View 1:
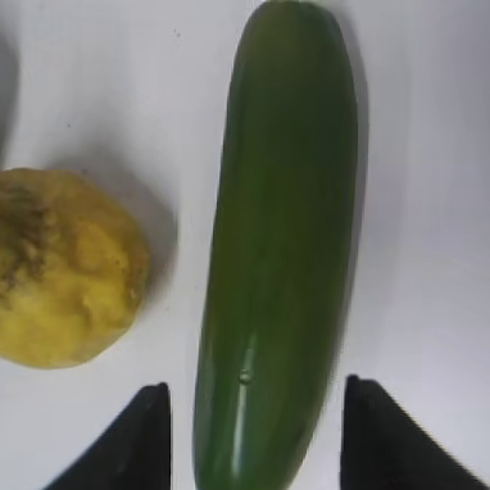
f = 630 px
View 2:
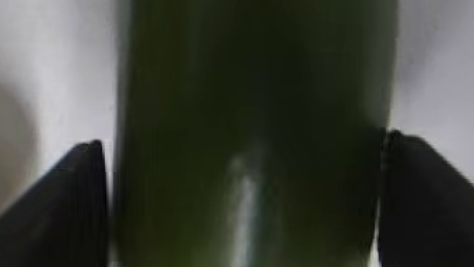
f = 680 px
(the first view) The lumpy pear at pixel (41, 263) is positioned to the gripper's left.
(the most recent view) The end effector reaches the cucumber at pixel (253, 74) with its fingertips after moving 1 mm right, 28 mm up and 13 mm back.
